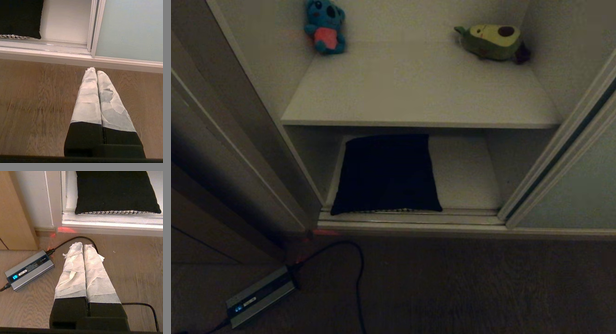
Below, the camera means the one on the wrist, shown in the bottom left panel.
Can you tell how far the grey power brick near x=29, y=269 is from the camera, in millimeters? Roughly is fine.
about 686 millimetres
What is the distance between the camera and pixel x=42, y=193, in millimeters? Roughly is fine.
about 593 millimetres
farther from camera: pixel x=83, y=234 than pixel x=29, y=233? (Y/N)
Y
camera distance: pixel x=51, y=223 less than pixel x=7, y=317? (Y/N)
N
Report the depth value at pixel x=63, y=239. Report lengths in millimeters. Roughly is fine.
about 835 millimetres
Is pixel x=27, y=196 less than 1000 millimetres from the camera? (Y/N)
Y
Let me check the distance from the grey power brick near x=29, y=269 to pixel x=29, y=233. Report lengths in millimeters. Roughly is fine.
about 180 millimetres
